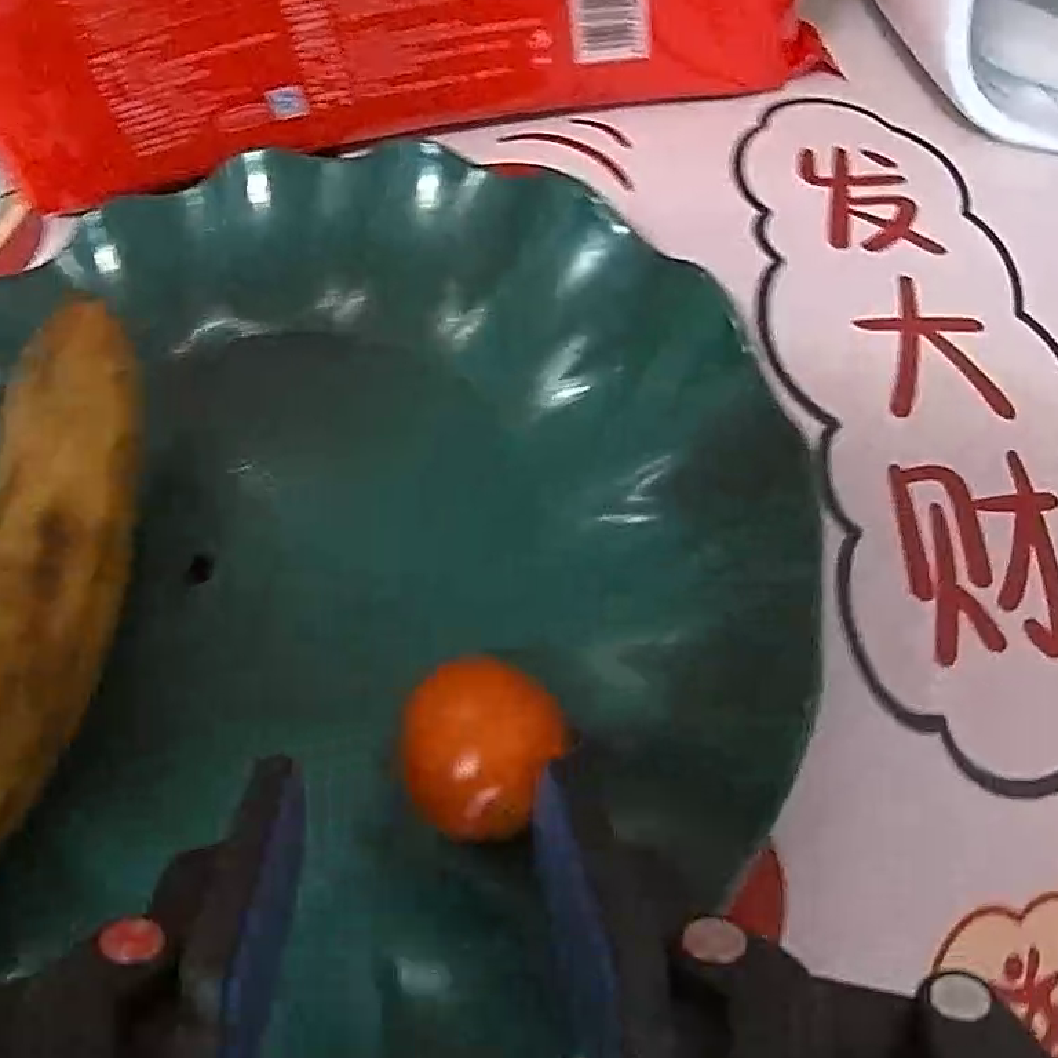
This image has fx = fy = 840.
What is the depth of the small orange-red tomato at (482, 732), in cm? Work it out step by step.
True span ≈ 2.9 cm
Opposite edges: (433, 825), (516, 670)
Span in the image = √((516 - 433)² + (825 - 670)²) = 176 px
Depth = focal length · true span / span in the image = 840 · 2.9 / 176 = 13.8 cm
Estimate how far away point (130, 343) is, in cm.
19.0
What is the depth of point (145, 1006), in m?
0.070
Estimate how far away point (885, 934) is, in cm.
12.4
